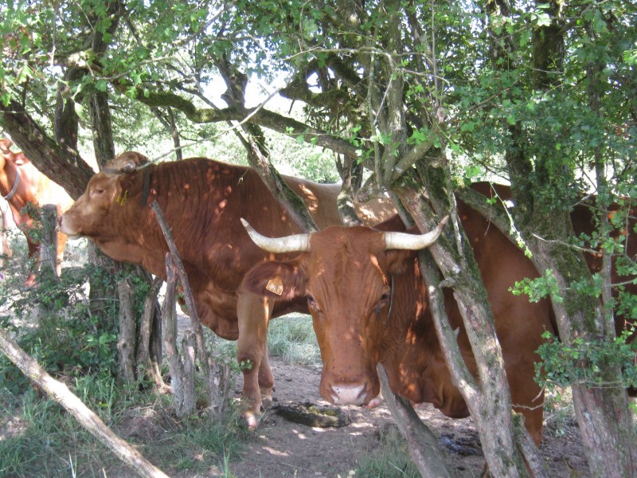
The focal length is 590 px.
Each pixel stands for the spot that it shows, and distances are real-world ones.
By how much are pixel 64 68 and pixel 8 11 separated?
7.00 feet

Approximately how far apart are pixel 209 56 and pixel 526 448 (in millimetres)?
3937

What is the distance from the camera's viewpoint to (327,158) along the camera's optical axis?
34.5 feet

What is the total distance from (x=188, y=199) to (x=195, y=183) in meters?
0.21

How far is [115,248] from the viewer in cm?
648

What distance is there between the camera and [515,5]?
14.3 feet

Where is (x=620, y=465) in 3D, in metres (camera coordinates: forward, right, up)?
(3.65, 1.88, -1.41)

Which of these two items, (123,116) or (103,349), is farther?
(123,116)

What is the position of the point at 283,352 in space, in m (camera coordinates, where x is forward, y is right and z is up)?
(8.77, -0.53, -1.70)

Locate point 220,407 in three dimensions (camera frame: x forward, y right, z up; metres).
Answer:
(5.54, -0.93, -1.59)

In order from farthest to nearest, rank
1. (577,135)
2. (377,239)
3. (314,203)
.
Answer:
(314,203), (377,239), (577,135)

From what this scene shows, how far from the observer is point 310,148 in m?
12.0

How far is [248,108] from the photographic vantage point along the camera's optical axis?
534cm

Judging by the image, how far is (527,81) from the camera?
416 cm

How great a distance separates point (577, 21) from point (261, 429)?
456 centimetres

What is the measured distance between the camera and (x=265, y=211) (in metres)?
6.60

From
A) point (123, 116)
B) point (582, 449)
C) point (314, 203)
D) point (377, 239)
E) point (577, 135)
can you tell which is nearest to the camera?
point (577, 135)

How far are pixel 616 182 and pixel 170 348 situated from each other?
3.97 meters

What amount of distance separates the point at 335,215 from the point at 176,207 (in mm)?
2017

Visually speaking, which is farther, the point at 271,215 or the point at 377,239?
the point at 271,215

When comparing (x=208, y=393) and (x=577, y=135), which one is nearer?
(x=577, y=135)

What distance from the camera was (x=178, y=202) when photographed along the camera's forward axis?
6.46 m

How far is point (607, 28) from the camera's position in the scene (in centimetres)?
357
